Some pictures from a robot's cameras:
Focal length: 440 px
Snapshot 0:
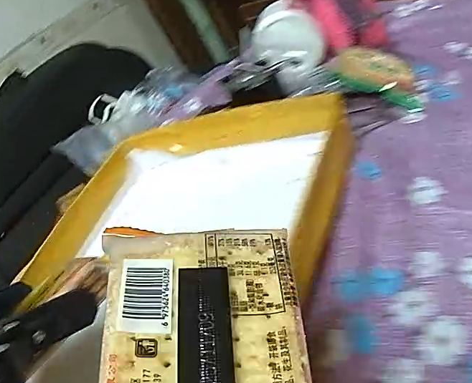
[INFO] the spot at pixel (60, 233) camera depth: 373 millimetres
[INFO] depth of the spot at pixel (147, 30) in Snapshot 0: 1851 millimetres
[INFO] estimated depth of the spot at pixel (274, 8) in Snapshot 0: 541 millimetres
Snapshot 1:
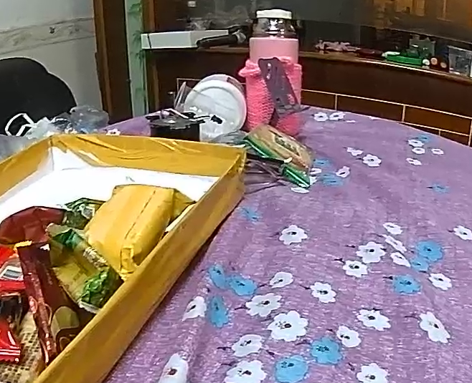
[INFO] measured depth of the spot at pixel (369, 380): 213 millimetres
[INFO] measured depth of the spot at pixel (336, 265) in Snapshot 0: 248 millimetres
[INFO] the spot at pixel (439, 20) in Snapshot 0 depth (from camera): 505 millimetres
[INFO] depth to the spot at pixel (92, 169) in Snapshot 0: 1068 millimetres
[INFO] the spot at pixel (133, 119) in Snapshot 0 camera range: 1214 millimetres
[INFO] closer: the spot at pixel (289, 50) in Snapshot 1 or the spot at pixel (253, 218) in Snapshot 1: the spot at pixel (253, 218) in Snapshot 1
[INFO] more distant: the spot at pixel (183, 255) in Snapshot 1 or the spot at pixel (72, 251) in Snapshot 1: the spot at pixel (183, 255) in Snapshot 1
